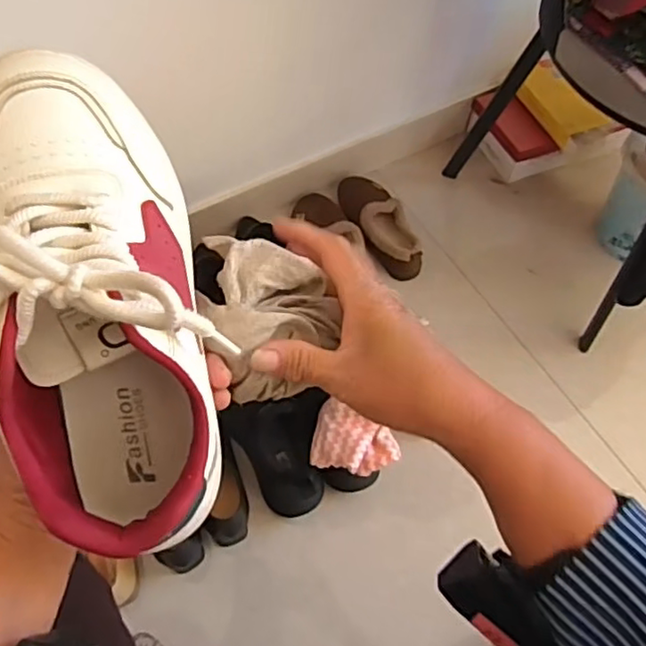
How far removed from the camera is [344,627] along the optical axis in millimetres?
1310

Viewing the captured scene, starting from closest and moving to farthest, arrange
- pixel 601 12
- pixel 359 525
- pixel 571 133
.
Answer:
pixel 601 12 → pixel 571 133 → pixel 359 525

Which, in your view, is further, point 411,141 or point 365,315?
point 411,141

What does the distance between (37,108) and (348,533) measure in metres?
1.160

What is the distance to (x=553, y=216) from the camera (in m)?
1.246

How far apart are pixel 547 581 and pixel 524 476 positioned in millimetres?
47

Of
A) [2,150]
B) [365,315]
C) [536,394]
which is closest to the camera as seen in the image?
[2,150]

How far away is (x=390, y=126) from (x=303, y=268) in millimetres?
913

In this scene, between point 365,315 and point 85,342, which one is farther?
point 365,315

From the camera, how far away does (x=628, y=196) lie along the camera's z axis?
3.555 ft

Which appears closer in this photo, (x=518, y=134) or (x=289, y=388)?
(x=289, y=388)

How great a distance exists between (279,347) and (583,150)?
105.1 cm

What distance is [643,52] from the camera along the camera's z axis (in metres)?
0.737

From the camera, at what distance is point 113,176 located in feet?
0.944

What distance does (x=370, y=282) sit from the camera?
0.356 metres

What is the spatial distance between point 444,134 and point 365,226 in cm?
30.7

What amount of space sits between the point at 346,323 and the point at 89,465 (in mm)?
152

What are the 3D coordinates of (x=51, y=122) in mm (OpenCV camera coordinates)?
(-129, -96, 281)

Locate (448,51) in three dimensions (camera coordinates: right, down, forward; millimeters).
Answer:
(225, -495, 1105)

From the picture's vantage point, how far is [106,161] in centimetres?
28.8

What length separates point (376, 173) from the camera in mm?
1253

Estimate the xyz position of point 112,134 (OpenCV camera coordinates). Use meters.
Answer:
(-0.104, -0.093, 0.294)

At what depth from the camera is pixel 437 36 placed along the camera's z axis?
1.090 m
